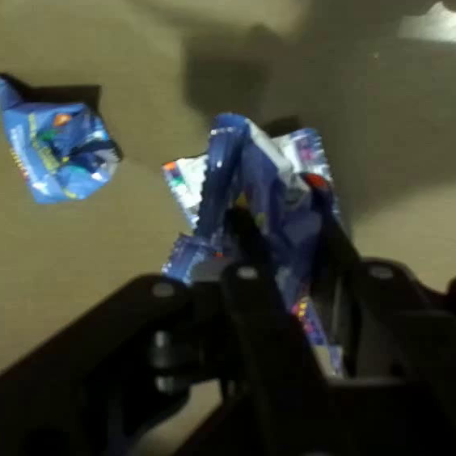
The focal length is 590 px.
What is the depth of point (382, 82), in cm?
22.0
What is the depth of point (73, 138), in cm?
27.7
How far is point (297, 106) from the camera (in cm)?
23.9
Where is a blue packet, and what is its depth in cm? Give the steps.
Position in the image: (63, 146)
Opposite edges: (11, 151), (92, 111)
Apparent size = sqrt((92 - 11)^2 + (151 - 111)^2) = 90 px
True size ≈ 4.3 cm
Distance from the camera = focal length * true size / apparent size = 590 * 4.3 / 90 = 28.2 cm
